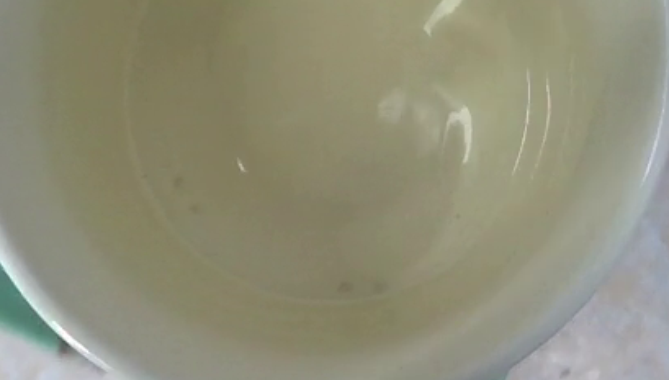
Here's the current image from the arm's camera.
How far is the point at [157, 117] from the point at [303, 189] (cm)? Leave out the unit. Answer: 2.9
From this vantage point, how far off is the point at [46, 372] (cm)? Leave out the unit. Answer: 22.8
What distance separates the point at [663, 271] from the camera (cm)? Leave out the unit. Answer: 18.5
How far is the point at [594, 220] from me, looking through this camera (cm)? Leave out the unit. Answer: 8.9
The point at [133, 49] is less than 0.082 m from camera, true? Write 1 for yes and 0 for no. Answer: 0
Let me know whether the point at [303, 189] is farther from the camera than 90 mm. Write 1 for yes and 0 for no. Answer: 1
